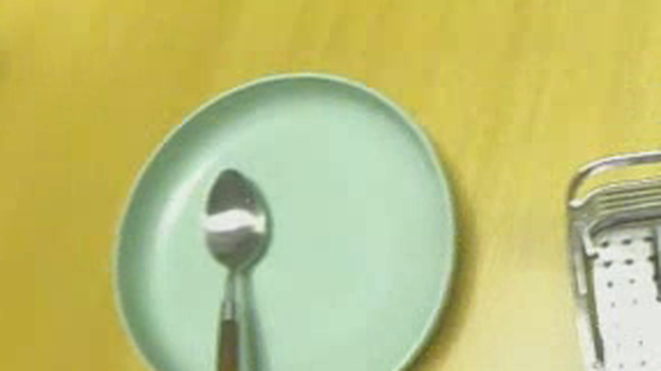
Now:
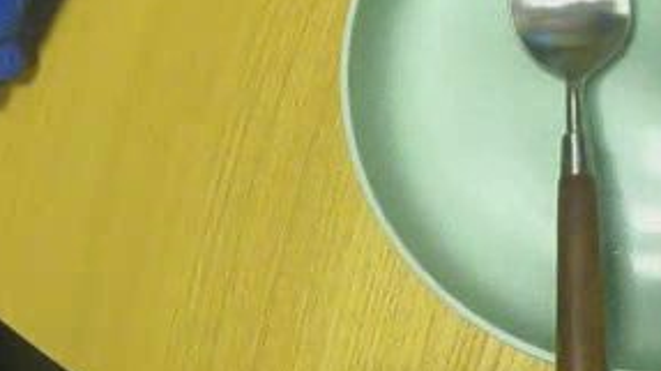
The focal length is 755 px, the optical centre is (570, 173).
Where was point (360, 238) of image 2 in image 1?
[135, 364]
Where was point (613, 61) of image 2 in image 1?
[259, 257]
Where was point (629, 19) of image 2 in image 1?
[265, 234]
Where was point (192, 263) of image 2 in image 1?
out of view
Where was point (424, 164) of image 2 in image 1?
[164, 318]
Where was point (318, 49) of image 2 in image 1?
[109, 249]
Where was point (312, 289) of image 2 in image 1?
out of view
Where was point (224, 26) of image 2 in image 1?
[55, 233]
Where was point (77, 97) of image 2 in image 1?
out of view
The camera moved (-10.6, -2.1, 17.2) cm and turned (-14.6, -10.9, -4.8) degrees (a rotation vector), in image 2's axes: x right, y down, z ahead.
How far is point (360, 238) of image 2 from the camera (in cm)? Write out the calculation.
Match in image 1: (135, 364)
Lens distortion: too large to triangulate
Depth: about 26.0 cm
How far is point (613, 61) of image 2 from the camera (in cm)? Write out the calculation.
Match in image 1: (259, 257)
Lens distortion: too large to triangulate
Depth: about 23.8 cm
